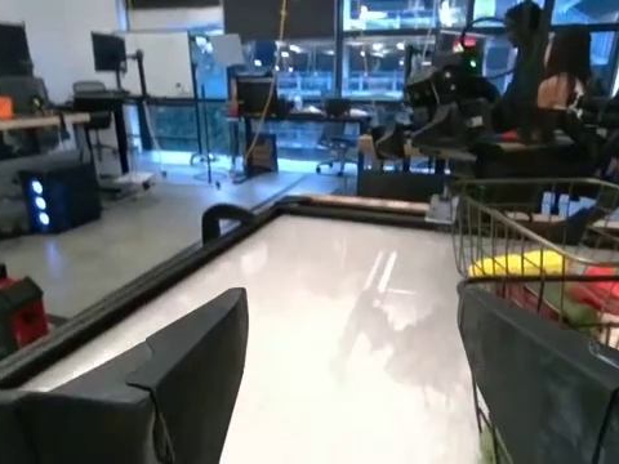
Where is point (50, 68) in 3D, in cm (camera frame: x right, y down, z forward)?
(-259.0, -163.4, 419.4)

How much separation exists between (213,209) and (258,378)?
0.43 meters

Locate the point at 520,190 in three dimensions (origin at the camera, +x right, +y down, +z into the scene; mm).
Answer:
(343, -68, 673)

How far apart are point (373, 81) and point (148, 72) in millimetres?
2568

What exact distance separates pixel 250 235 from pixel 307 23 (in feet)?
13.81

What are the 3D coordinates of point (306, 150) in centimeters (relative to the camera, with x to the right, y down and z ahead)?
(-3.8, -99.4, 509.5)

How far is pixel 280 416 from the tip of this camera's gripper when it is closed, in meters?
0.24

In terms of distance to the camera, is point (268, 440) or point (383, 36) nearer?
point (268, 440)

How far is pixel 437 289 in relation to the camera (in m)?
0.52

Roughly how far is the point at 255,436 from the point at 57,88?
495.1 cm

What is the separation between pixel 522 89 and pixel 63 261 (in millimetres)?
2970

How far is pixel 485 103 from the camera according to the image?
0.54 meters

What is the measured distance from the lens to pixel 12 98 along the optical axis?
3.29 metres

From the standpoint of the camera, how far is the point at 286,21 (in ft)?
14.31

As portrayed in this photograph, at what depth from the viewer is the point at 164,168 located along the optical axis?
5.29 metres

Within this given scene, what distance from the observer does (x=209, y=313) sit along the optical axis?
0.291 feet

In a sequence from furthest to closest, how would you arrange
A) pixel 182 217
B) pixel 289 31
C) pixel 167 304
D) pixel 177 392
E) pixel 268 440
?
pixel 289 31 > pixel 182 217 > pixel 167 304 > pixel 268 440 > pixel 177 392

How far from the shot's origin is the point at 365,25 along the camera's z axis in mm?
4200

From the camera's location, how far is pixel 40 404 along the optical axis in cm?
3.8

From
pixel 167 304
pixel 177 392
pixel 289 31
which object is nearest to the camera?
pixel 177 392

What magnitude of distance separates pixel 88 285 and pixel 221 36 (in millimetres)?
3144

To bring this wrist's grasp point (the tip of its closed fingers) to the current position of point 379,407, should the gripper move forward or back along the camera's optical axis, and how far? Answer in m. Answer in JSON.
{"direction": "forward", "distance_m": 0.218}

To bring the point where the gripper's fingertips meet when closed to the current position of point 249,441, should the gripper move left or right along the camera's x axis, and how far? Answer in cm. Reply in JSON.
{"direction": "left", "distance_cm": 5.4}

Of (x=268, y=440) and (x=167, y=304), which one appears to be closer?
(x=268, y=440)

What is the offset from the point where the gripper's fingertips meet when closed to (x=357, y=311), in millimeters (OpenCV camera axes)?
(44, 70, 365)

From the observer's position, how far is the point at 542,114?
681mm

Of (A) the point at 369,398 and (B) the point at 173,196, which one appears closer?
(A) the point at 369,398
